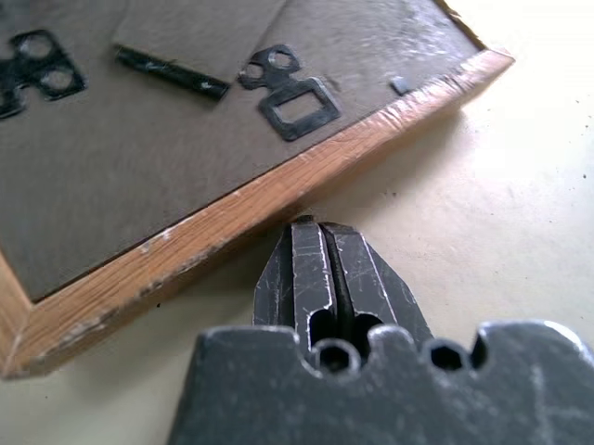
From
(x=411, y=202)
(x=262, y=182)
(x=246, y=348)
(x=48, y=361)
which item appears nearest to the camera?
(x=246, y=348)

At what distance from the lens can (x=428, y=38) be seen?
0.12m

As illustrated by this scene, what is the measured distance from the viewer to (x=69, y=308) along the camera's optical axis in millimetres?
74

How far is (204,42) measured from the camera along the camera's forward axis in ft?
0.35

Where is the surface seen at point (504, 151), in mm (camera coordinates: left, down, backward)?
(-83, -28, -142)

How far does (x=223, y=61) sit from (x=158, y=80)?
1.9 centimetres

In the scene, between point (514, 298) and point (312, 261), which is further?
point (514, 298)

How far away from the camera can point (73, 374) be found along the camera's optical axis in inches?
3.61

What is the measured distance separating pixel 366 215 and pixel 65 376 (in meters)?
0.10

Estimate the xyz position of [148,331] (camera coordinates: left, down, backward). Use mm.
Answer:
(38, 29, -96)

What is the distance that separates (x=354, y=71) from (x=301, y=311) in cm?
8.5

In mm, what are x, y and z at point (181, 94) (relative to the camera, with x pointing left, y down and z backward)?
(31, -36, -102)

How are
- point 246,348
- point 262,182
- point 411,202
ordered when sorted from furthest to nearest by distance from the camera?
point 411,202 > point 262,182 > point 246,348

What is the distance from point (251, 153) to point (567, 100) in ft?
0.49

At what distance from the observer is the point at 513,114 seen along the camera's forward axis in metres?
0.15

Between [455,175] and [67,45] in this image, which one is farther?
[455,175]

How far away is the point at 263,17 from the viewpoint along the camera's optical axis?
116mm

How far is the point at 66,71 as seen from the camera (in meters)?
0.10

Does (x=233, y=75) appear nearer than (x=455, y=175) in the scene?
Yes

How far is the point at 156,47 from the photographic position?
103 millimetres

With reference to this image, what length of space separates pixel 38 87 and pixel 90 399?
0.08 metres

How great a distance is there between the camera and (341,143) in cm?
10.3

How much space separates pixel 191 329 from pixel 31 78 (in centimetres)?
7.8
